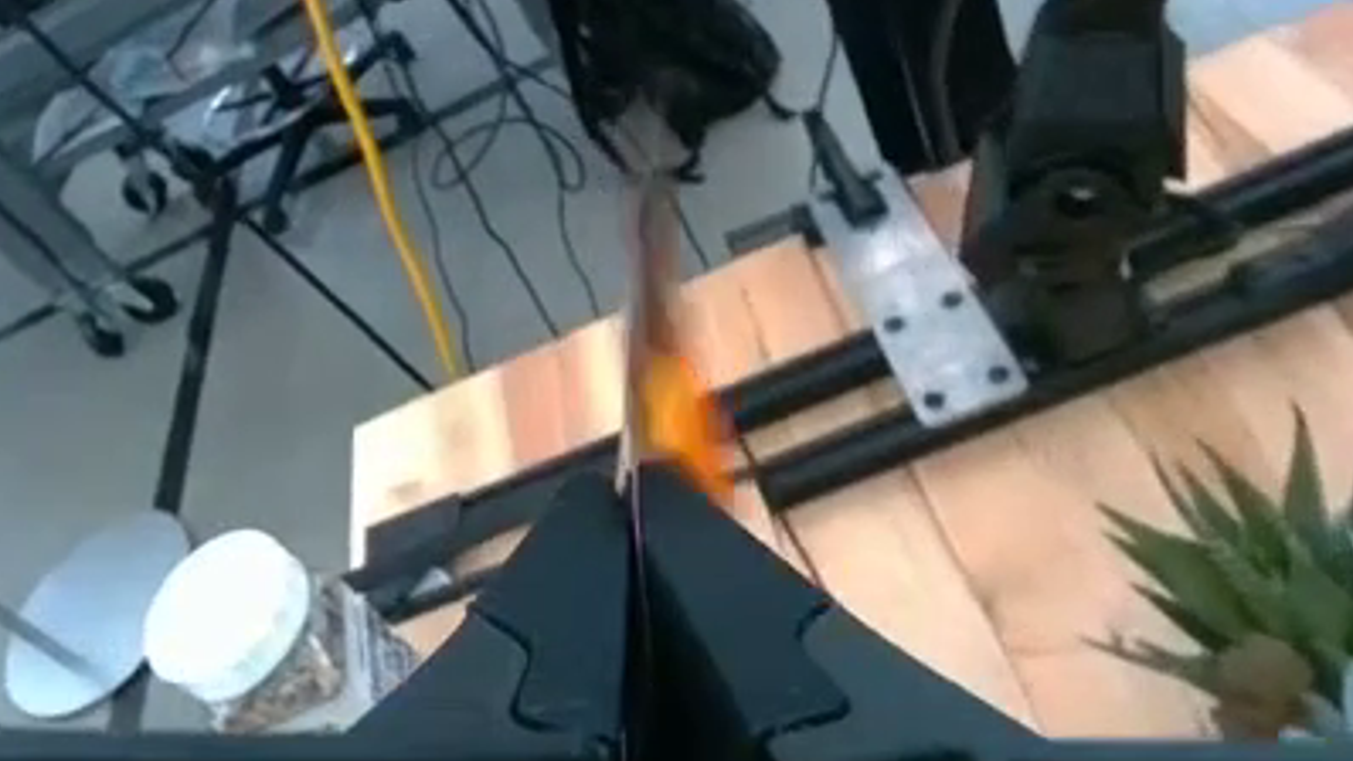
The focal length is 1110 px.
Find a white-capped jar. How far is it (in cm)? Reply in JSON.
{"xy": [270, 640], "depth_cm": 28.2}
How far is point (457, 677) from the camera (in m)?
0.064
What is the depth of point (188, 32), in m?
2.177
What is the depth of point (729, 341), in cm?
61.1
